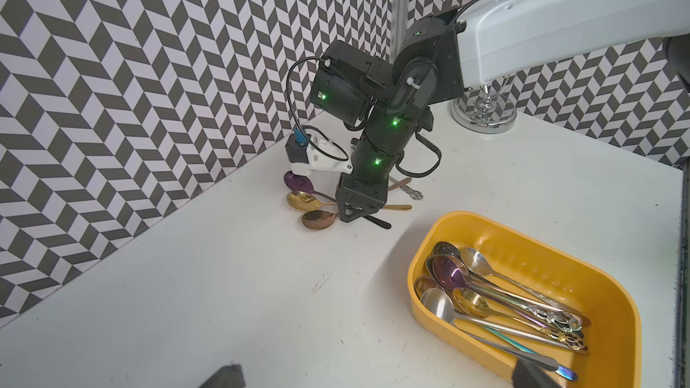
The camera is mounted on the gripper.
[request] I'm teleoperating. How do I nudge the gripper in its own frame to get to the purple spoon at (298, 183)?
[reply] left by 4.1 inches, then down by 4.3 inches, then forward by 16.0 inches
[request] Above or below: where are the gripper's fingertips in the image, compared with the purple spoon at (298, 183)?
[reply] below
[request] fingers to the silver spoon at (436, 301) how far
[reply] approximately 11.1 inches
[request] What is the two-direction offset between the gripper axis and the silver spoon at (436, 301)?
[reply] right by 3.9 inches, then down by 6.7 inches
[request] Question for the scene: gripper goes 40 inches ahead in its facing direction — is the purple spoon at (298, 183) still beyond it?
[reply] no
